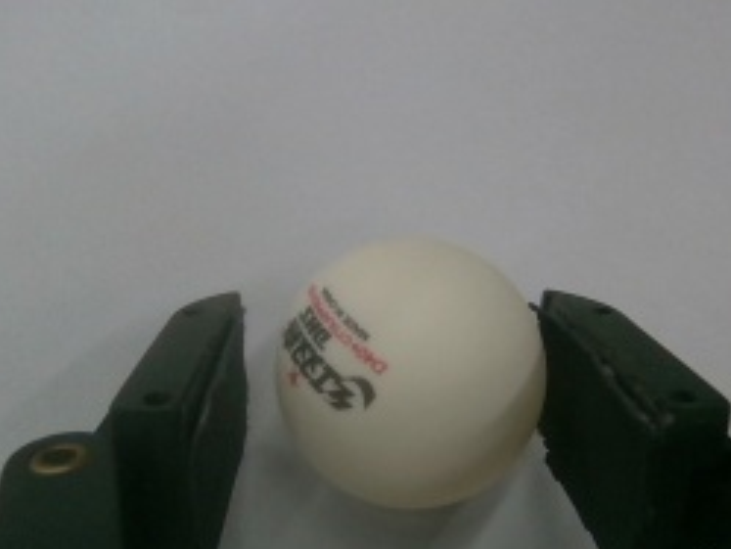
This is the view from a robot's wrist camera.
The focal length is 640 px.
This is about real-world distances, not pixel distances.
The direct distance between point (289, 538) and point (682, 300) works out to 3.7 in.
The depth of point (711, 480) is 2.7 in.
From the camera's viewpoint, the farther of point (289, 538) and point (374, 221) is point (374, 221).
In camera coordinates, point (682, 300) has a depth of 5.4 in.
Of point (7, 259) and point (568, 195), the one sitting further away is point (568, 195).
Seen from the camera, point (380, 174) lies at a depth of 5.7 in.
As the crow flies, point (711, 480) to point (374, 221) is 3.3 in.
